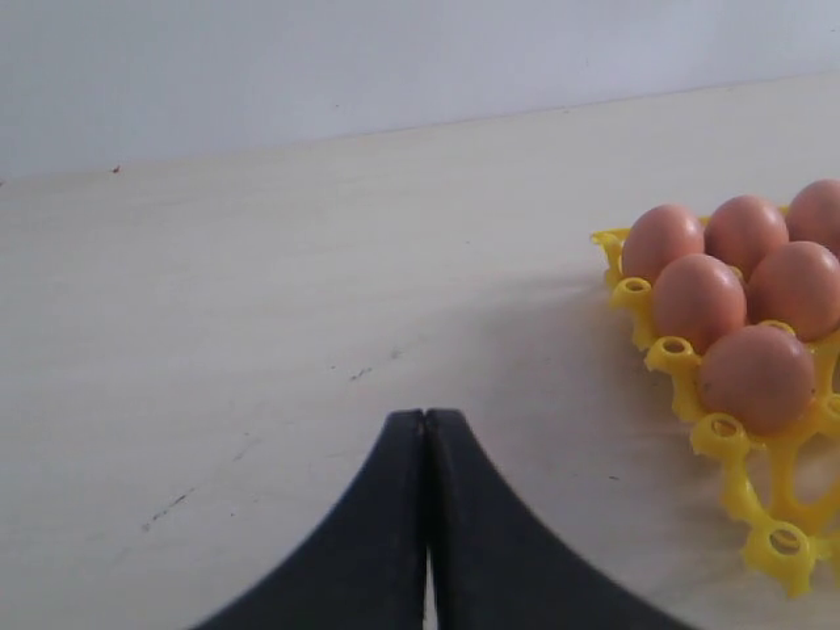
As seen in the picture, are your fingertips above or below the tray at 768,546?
above
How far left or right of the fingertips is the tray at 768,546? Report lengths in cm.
right 12.3
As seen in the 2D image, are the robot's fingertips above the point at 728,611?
yes
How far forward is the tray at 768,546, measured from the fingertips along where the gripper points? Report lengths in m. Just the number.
0.083
